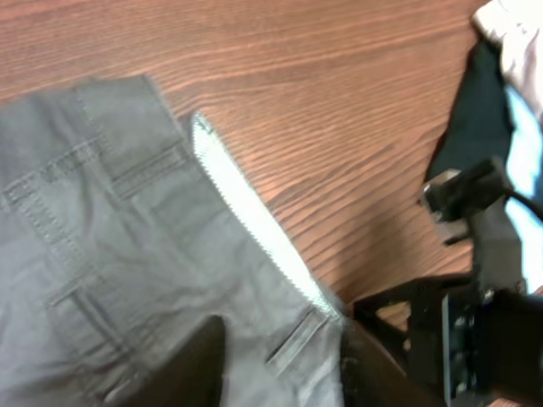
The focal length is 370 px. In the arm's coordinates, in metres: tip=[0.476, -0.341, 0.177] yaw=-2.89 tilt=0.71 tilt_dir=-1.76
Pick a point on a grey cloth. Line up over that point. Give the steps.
Grey cloth: pixel (92, 244)
Where the gripper would land: (199, 293)
Gap right in the picture ≈ -0.068 m
Gap up in the picture ≈ 0.030 m
Picture right, in the arm's axes = (cos(yaw), sin(yaw)) = (cos(-2.89), sin(-2.89)) = (-0.969, -0.249)
Picture up, in the arm's axes = (-sin(yaw), cos(yaw)) = (0.249, -0.969)
Move = gap right · picture right + gap up · picture up = -0.068 · (-0.969, -0.249) + 0.030 · (0.249, -0.969) = (0.073, -0.012) m
Target = tip + move = (0.476, -0.341) + (0.073, -0.012) = (0.549, -0.353) m
Length of the move = √(0.073² + (-0.012)²) = 0.074 m
Lined up before the move (within 0.02 m)? 0.074 ≥ 0.02, so no
